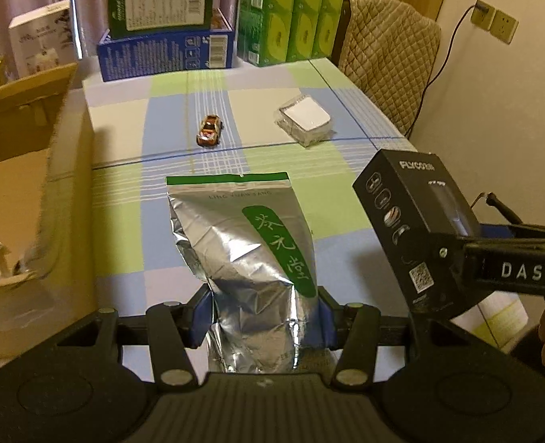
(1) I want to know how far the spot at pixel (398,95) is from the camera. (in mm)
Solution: 908
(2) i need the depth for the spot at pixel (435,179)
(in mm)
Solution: 205
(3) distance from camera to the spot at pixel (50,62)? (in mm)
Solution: 419
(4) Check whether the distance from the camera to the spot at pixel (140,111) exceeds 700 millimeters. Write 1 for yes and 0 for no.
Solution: 0
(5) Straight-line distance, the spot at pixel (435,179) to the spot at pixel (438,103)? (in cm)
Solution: 92.3
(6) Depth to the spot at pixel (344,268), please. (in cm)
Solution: 31.9
